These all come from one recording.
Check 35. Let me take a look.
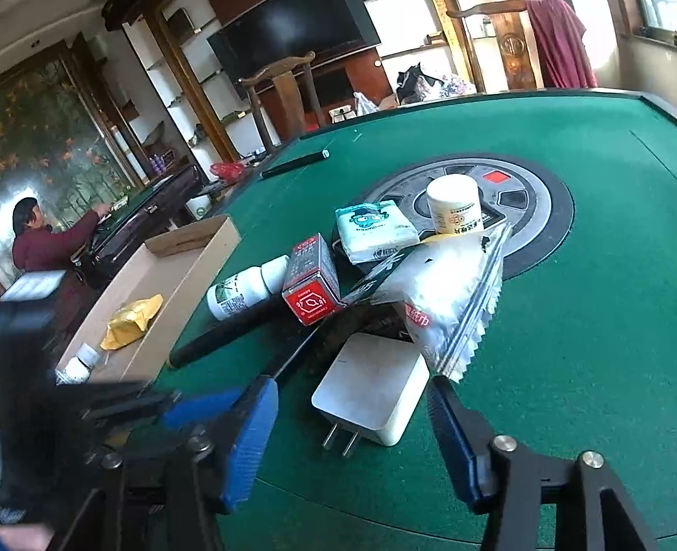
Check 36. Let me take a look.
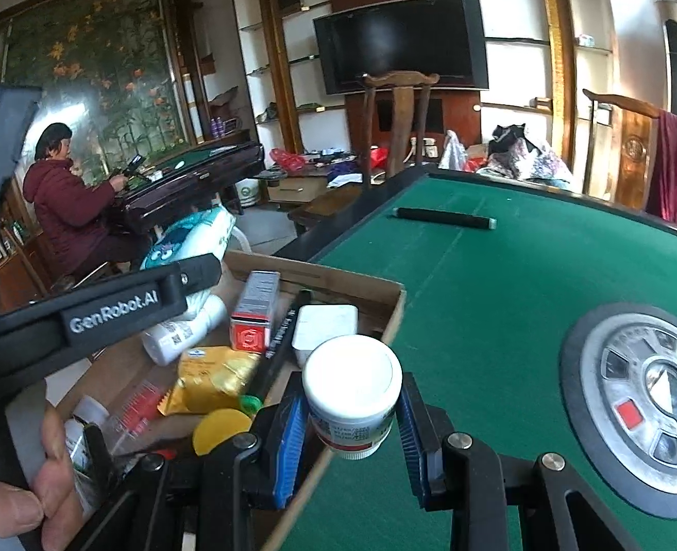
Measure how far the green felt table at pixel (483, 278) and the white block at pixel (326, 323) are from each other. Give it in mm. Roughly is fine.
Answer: 175mm
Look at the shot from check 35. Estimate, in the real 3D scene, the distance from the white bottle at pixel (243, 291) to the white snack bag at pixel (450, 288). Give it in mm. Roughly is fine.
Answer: 175mm
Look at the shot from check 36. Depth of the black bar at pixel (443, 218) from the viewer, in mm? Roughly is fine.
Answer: 419mm
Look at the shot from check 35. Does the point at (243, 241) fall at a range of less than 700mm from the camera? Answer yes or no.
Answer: yes
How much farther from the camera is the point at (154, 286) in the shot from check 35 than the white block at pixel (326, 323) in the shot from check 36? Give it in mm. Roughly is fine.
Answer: 159mm
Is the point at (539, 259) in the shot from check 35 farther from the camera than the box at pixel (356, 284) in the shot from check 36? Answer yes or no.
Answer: no
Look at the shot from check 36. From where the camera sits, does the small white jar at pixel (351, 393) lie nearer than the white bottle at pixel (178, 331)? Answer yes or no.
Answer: yes
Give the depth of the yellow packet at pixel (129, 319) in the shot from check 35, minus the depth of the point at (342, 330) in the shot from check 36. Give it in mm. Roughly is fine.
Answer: 60mm
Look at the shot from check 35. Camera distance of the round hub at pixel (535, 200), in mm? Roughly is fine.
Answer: 231mm
